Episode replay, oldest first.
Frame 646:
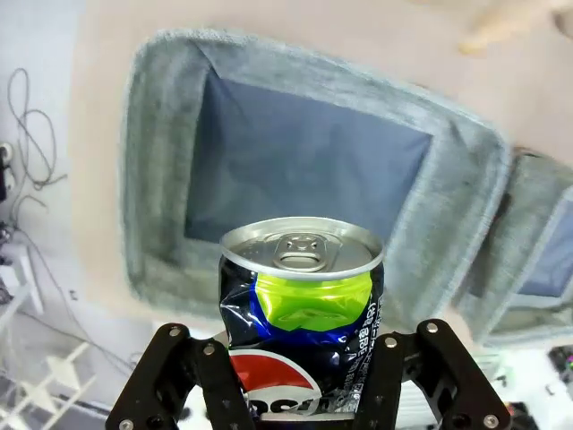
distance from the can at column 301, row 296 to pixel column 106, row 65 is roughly 27.8 centimeters
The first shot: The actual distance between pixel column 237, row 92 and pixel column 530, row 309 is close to 49.4 centimeters.
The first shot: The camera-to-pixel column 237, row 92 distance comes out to 25.8 centimeters.
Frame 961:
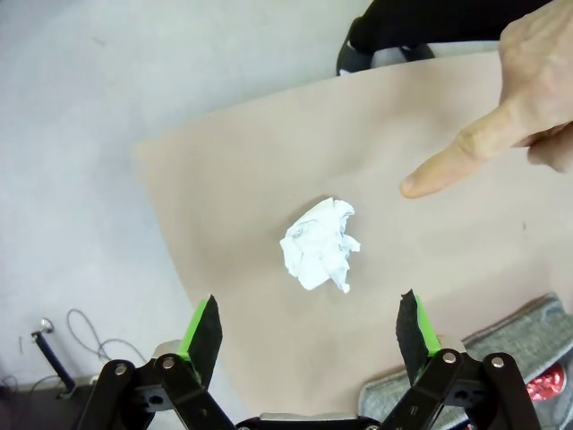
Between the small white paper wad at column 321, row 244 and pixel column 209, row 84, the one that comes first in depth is the small white paper wad at column 321, row 244.
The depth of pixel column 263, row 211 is 24.2 centimeters.
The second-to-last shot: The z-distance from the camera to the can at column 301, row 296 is 9.8 centimeters.
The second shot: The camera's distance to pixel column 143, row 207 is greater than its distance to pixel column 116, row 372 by 101.8 centimeters.
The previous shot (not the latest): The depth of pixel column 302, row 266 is 10.2 centimeters.
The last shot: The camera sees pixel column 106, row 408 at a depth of 7.3 centimeters.
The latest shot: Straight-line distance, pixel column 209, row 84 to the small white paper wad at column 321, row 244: 99.7 centimeters.
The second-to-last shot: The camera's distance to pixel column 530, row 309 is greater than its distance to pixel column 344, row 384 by 28.0 centimeters.
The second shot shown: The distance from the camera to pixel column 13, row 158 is 100.4 centimeters.
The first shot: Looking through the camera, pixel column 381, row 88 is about 23.6 centimeters away.
